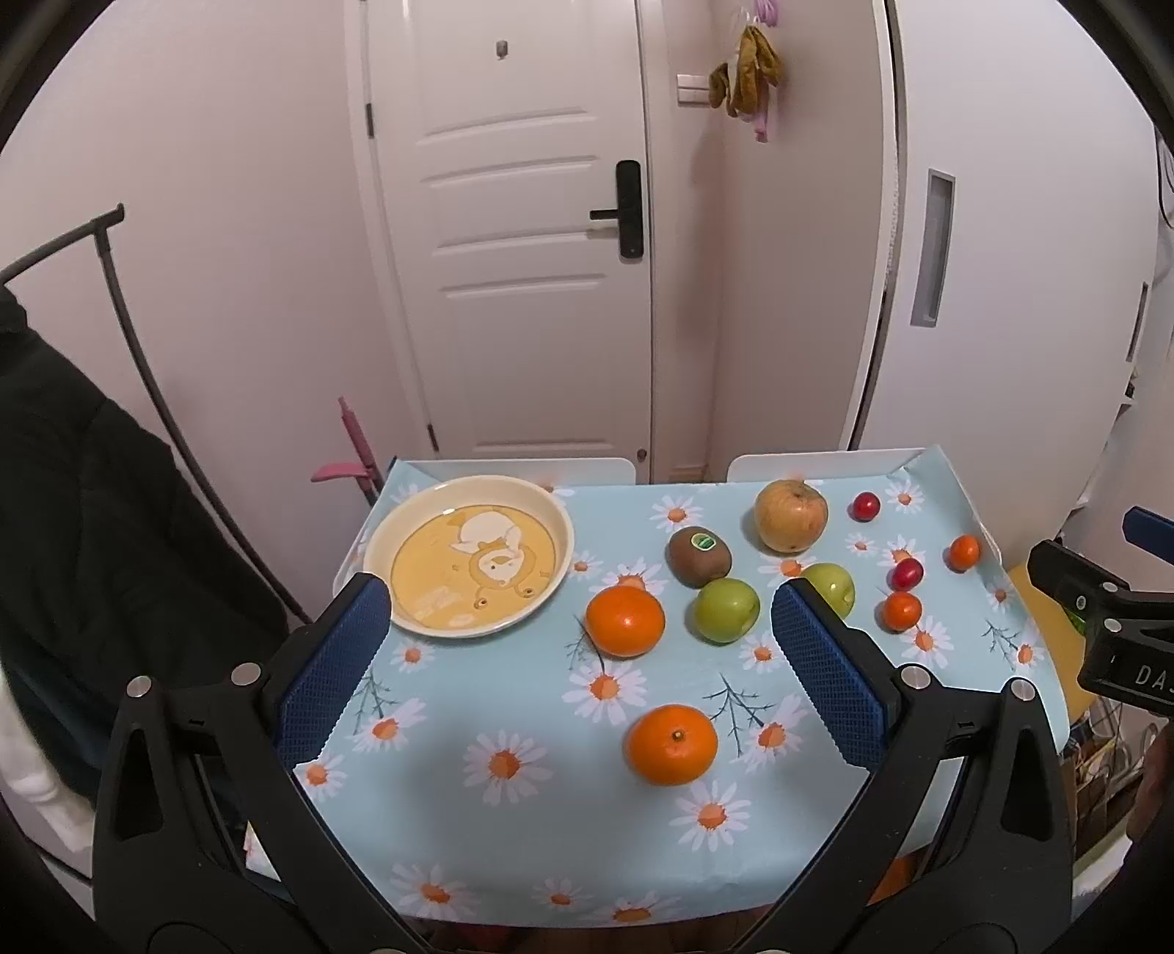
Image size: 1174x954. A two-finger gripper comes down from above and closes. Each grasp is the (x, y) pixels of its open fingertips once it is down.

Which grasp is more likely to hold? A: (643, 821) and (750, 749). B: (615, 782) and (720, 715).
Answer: B

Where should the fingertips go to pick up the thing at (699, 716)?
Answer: [[616, 735], [726, 764]]

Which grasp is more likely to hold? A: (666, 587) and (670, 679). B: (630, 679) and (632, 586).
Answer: B

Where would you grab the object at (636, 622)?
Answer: [[575, 629], [677, 628]]

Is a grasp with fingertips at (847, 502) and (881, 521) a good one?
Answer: Yes

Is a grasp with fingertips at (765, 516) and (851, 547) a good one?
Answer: No

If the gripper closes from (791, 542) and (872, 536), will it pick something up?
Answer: No

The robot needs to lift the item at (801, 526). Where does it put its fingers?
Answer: [[745, 506], [831, 533]]

